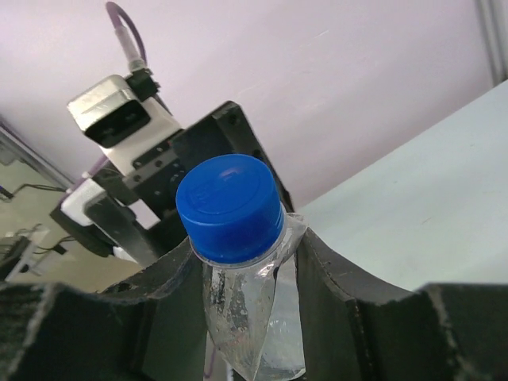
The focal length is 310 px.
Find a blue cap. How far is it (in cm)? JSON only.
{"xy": [228, 202], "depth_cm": 9.1}
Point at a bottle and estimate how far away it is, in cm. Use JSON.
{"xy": [244, 236], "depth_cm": 9.0}
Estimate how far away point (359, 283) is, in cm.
7.6
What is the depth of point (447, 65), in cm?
74.7
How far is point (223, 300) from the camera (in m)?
0.107
